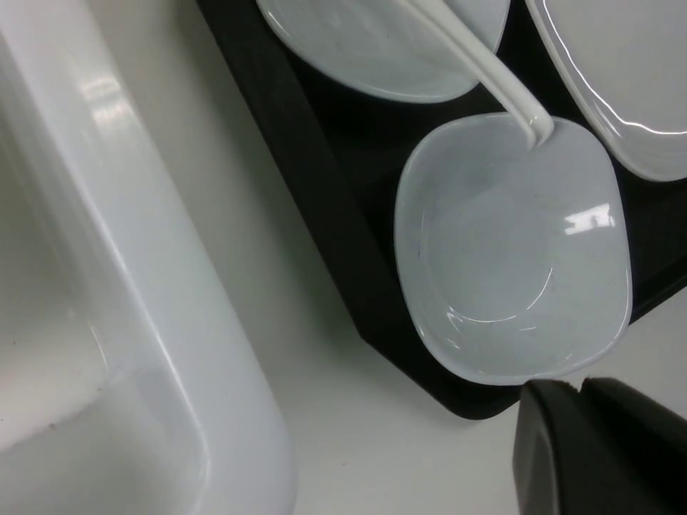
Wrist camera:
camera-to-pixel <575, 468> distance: 4 inches
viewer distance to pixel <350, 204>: 11 inches
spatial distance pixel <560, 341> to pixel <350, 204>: 5 inches
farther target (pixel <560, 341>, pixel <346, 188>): pixel <560, 341>
